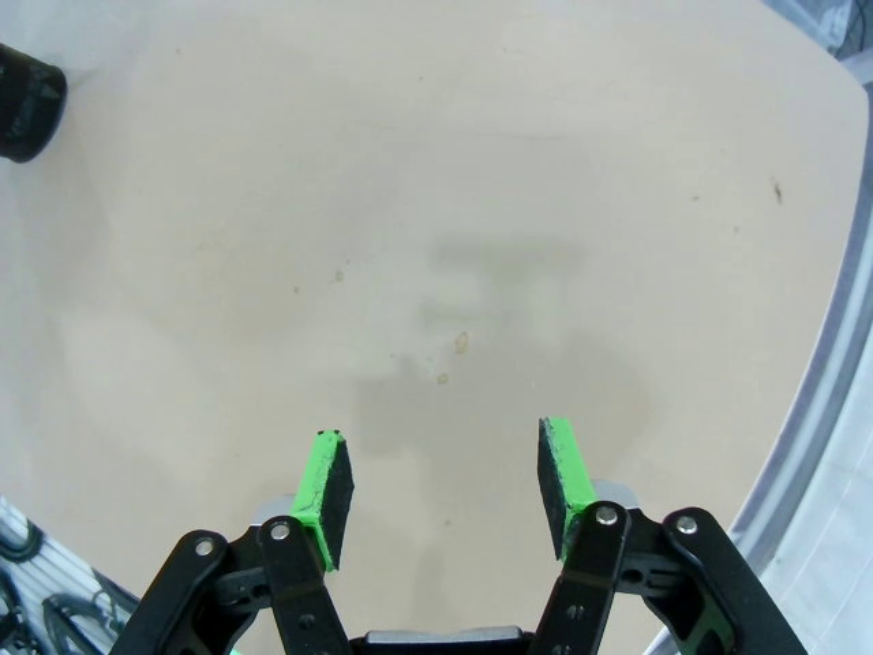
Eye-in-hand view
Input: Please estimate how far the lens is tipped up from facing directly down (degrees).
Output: 5 degrees
